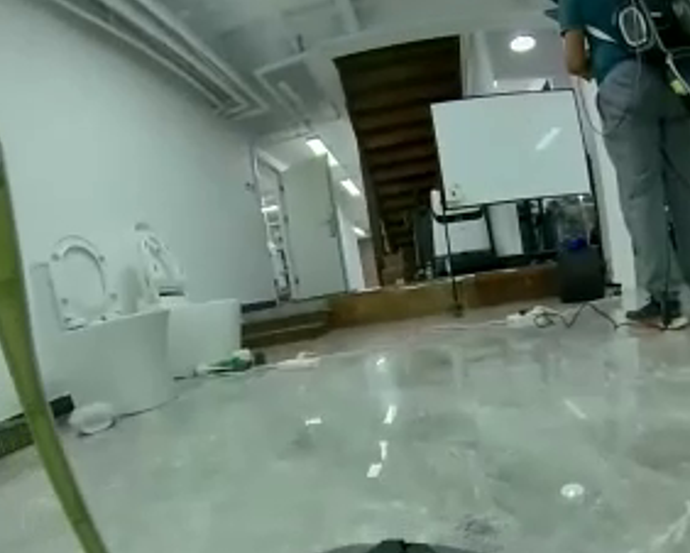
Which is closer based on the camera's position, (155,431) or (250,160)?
(155,431)

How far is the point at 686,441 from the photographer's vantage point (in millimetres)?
377

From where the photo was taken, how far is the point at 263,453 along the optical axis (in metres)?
0.719

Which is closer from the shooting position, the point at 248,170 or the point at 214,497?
the point at 214,497

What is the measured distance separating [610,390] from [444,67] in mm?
3963

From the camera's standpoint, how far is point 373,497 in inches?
18.44

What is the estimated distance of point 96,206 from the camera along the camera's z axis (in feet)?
7.440

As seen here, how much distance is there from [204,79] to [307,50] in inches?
37.68

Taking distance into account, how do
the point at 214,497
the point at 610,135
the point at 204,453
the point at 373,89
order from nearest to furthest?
the point at 214,497
the point at 204,453
the point at 610,135
the point at 373,89

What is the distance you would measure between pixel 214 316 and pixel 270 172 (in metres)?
3.672

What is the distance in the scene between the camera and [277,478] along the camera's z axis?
1.952 feet

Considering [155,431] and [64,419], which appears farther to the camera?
[64,419]

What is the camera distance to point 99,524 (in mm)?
512

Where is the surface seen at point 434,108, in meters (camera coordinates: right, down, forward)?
(0.646, -1.309, 2.789)

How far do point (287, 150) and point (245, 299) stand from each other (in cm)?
252.9

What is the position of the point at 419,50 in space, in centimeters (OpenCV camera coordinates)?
(68.3, -234.4, 362.6)

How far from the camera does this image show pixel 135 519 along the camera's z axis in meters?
0.519

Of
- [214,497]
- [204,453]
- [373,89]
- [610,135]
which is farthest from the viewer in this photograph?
[373,89]

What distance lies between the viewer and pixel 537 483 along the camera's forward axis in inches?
15.86

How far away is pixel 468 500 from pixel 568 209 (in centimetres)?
571.8

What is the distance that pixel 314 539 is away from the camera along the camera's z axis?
1.303ft

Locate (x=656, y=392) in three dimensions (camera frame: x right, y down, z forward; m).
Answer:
(0.641, 0.212, 0.574)

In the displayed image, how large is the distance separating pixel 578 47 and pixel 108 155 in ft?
9.013
